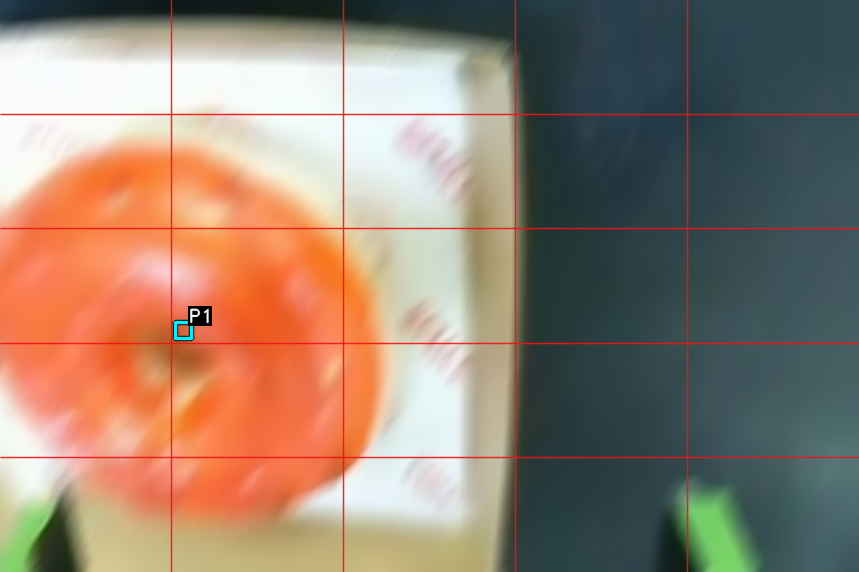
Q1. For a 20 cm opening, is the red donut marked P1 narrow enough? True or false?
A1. True

